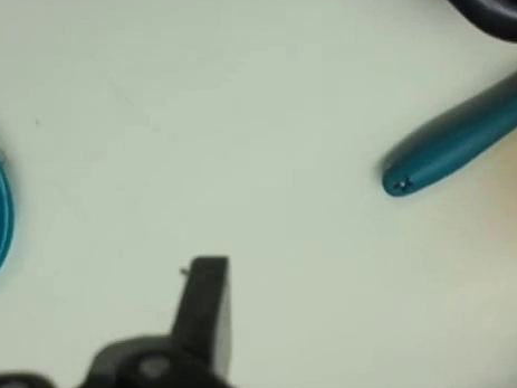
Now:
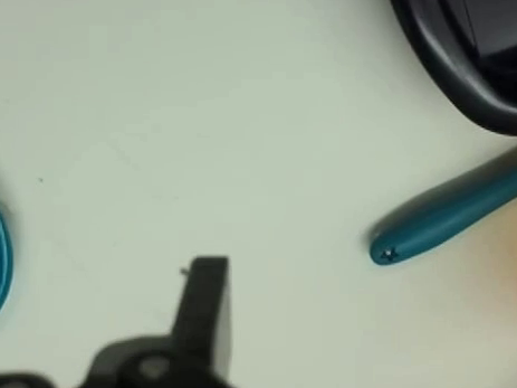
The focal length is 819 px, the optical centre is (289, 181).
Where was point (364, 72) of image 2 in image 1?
out of view
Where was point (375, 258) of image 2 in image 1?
[388, 190]
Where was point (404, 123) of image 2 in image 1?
[411, 42]
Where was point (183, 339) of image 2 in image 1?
on the gripper
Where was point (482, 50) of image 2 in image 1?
out of view
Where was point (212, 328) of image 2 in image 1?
on the gripper
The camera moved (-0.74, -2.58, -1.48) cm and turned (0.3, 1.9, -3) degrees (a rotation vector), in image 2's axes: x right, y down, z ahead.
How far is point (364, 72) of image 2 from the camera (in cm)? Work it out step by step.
Match in image 1: out of view, so can't triangulate
Depth ≈ 31.6 cm
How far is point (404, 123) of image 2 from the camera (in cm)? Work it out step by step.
Match in image 1: (411, 42)
Lens distortion: small
With the camera's turn undone = (411, 42) rotated by (-0.3, -1.9, 3) degrees = (390, 53)
Shift in y = 53 − 123 = -70 px
Pixels from centre = 53 − 181 = -128 px
Depth = (focal length × move down − pixels from centre × move ahead) / shift = (819 × (-2.58) − (-128) × (-1.48)) / (-70) = (-2113.02 − 189.44) / (-70) = -2302.46 / (-70) = 32.9 cm
